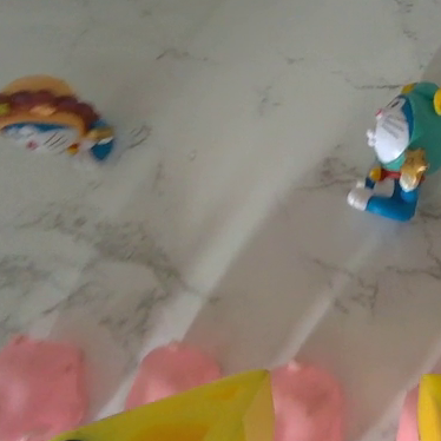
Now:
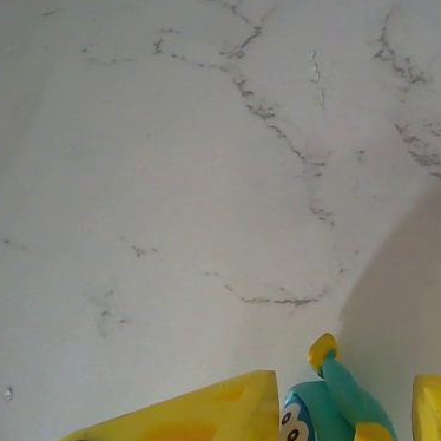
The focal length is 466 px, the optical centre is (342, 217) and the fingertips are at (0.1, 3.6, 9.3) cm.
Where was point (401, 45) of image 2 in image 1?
out of view
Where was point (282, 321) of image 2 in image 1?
[381, 98]
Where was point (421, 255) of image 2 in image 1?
out of view
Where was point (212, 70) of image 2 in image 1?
out of view
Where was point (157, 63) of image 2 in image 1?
out of view
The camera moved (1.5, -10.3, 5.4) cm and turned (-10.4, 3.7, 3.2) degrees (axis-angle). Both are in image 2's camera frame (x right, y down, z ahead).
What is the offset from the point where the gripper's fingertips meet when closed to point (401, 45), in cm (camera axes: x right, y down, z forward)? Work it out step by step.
Same point in image 1: out of view, so can't triangulate
Depth by eye ~ 10.7 cm
Right of the camera = (x - centre x) * depth / focal length = (401 - 342) * 10.7 / 466 = 1.4 cm
Down from the camera = (y - centre y) * depth / focal length = (45 - 217) * 10.7 / 466 = -3.9 cm
From the fingertips = (right, down, depth) - fingertips = (1.4, -3.9, 10.7) - (0.1, 3.6, 9.3) = (1.3, -7.5, 1.4) cm
Between the fingers? no
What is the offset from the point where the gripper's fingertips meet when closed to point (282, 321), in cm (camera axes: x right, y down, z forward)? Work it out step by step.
Same point in image 1: (381, 98)
Lens distortion: small
With the camera's turn undone = (381, 98) rotated by (10.4, -3.7, -3.2) degrees = (343, 2)
Parallax in y = 2 - 321 = -319 px
Pixels from centre = 2 - 217 = -215 px
Depth = (focal length * move down - pixels from centre * move ahead) / parallax = (466 * (-10.3) - (-215) * 5.4) / (-319) = (-4799.8 - (-1161)) / (-319) = -3638.8 / (-319) = 11.4 cm
Right of the camera = (x - centre x) * depth / focal length = (282 - 342) * 11.4 / 466 = -1.5 cm
Down from the camera = (y - centre y) * depth / focal length = (321 - 217) * 11.4 / 466 = 2.5 cm
From the fingertips = (right, down, depth) - fingertips = (-1.5, 2.5, 11.4) - (0.1, 3.6, 9.3) = (-1.6, -1.1, 2.1) cm
Between the fingers? no
